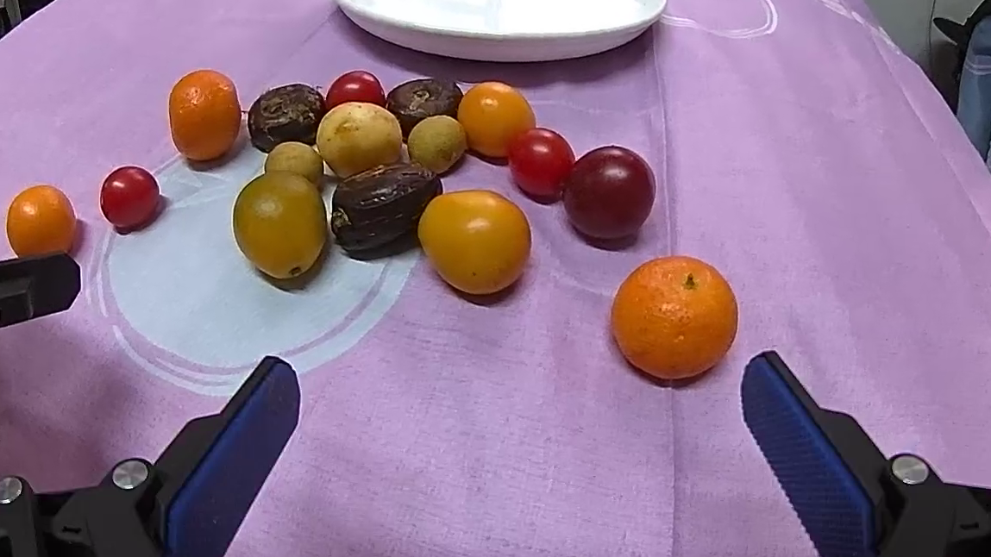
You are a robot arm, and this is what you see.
**If a detector's box for the yellow-orange fruit at (475, 240) landed squarely on the mandarin at (674, 305), is the box displaced to the right or left of where it belongs?**
Right

**Someone told to hand over the right one of the yellow-orange fruit at (475, 240) and the mandarin at (674, 305), as seen in this photo, gives the yellow-orange fruit at (475, 240). Was that wrong?**
Yes

